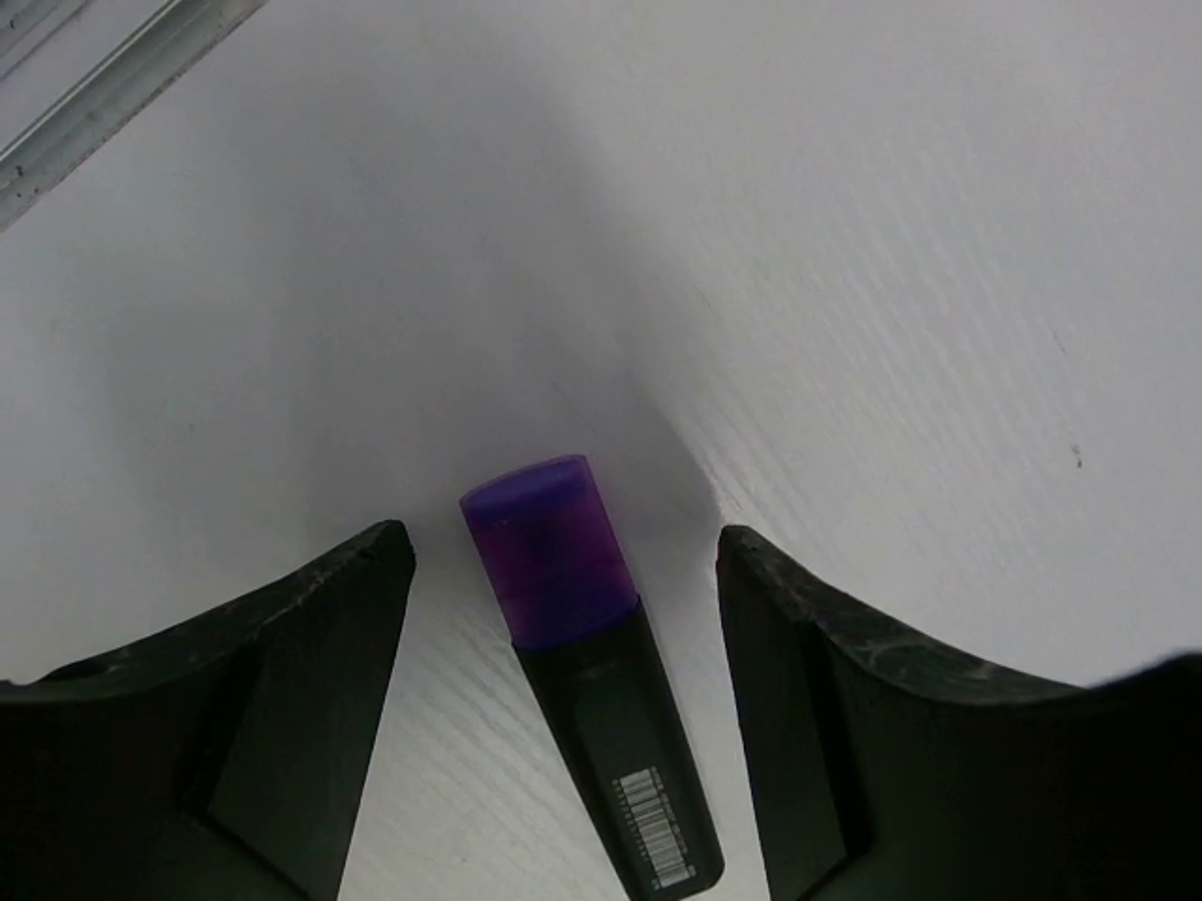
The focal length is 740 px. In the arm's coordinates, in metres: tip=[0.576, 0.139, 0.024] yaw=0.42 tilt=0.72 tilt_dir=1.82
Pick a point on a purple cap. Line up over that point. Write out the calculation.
Purple cap: at (551, 554)
Going straight down, the gripper lands at: (560, 540)
Offset right in the picture ≈ -0.003 m
Offset up in the picture ≈ 0.001 m
Picture right, in the arm's axes = (cos(yaw), sin(yaw)) = (cos(0.42), sin(0.42)) = (0.913, 0.408)
Picture up, in the arm's axes = (-sin(yaw), cos(yaw)) = (-0.408, 0.913)
Move = offset right × picture right + offset up × picture up = -0.003 × (0.913, 0.408) + 0.001 × (-0.408, 0.913) = (-0.003, 0.000) m
New position = tip + move = (0.576, 0.139) + (-0.003, 0.000) = (0.573, 0.139) m
Distance to move = √((-0.003)² + 0.000²) = 0.003 m
Lined up before the move (within 0.02 m)? 0.003 < 0.02, so yes
